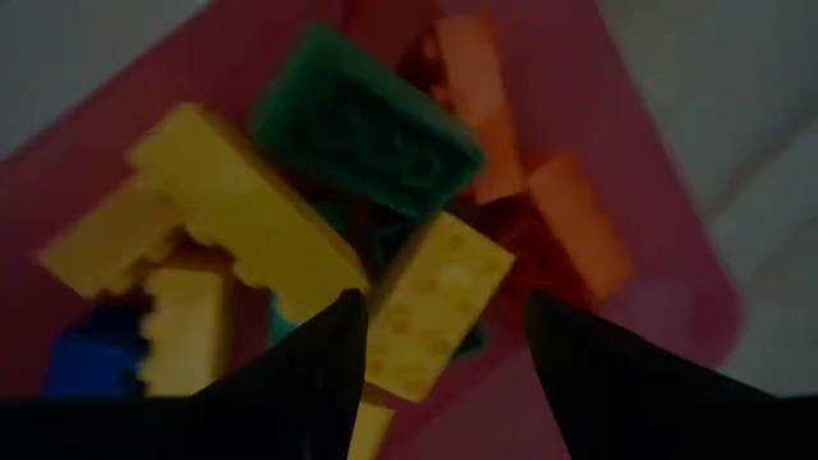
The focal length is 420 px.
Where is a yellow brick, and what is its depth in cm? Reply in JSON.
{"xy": [432, 307], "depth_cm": 14.2}
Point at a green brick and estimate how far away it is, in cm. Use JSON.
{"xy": [364, 122], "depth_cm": 10.8}
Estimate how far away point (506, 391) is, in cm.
19.2
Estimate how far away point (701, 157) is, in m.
0.211
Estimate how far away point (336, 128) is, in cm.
10.7
